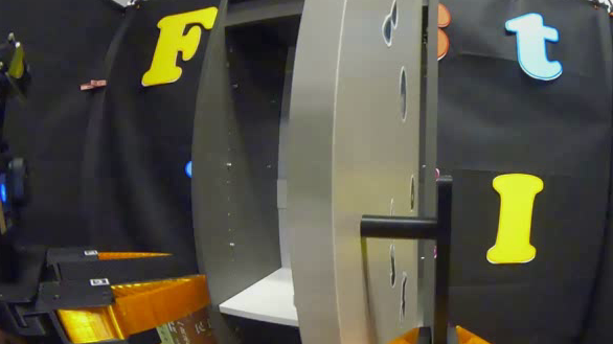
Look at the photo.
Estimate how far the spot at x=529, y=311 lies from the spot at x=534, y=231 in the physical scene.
Around 11.8 in, point to point.

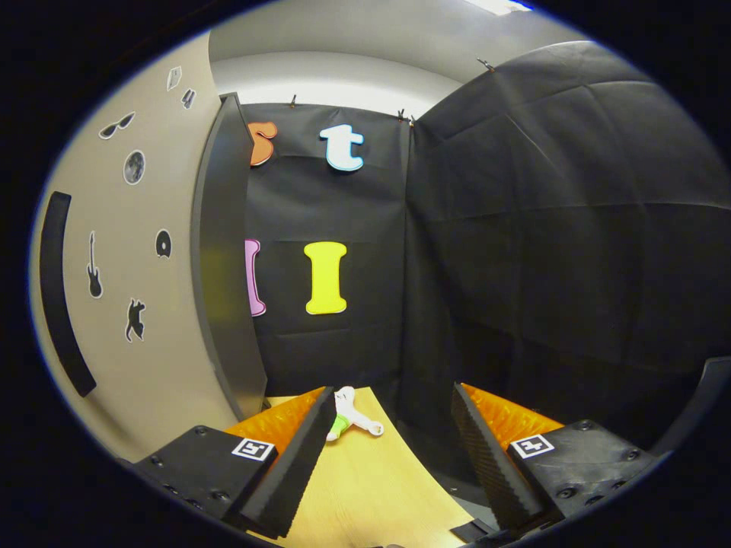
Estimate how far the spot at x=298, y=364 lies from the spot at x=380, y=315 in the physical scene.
Around 15.9 in, point to point.

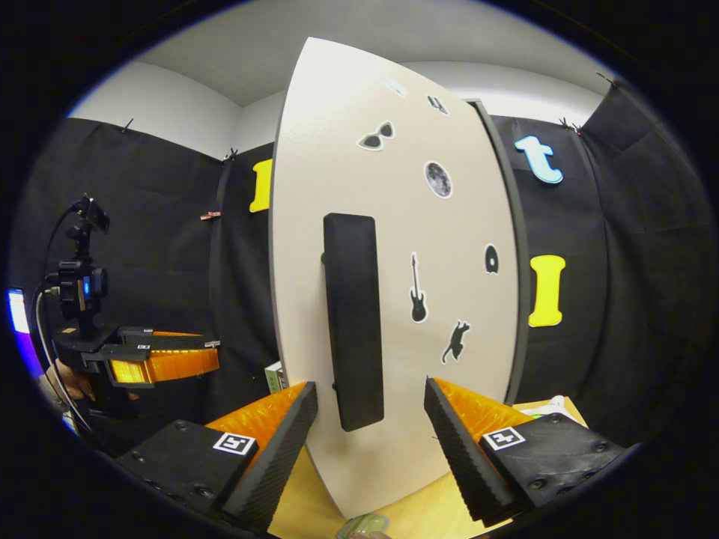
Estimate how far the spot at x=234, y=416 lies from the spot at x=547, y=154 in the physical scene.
Around 46.7 in, point to point.

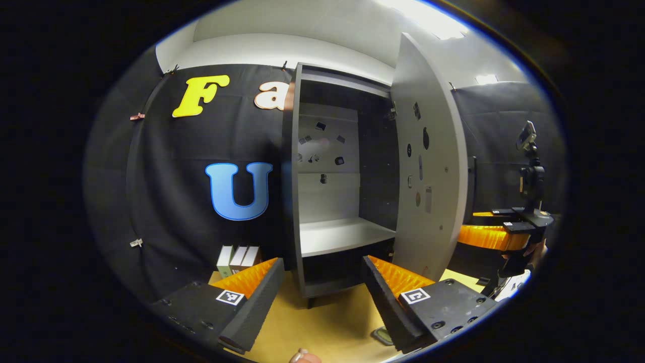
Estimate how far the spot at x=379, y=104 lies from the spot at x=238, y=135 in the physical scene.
Around 26.3 in, point to point.

